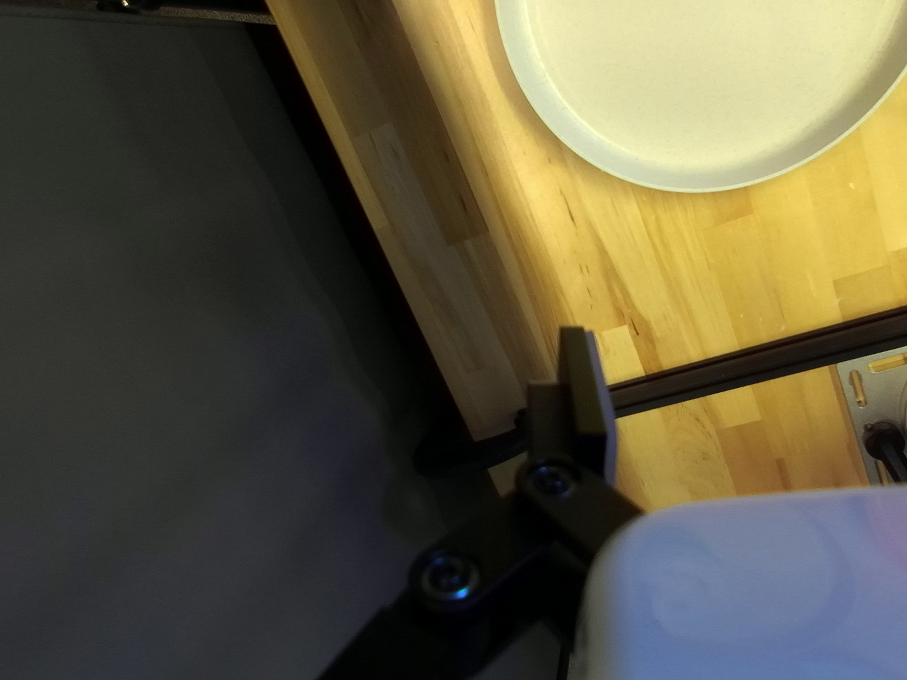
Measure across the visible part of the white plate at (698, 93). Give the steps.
True size ~ 21.3 cm
Opposite edges: (526, 96), (885, 96)
Apparent size = 885 - 526 = 359 px
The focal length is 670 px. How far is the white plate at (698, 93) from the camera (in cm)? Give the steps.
Distance from the camera = focal length * true size / apparent size = 670 * 21.3 / 359 = 39.8 cm
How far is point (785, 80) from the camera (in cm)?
40.5
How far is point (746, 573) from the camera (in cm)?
6.9
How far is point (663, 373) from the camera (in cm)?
50.1
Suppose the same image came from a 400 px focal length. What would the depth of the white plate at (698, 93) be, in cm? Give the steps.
Distance from the camera = focal length * true size / apparent size = 400 * 21.3 / 359 = 23.7 cm
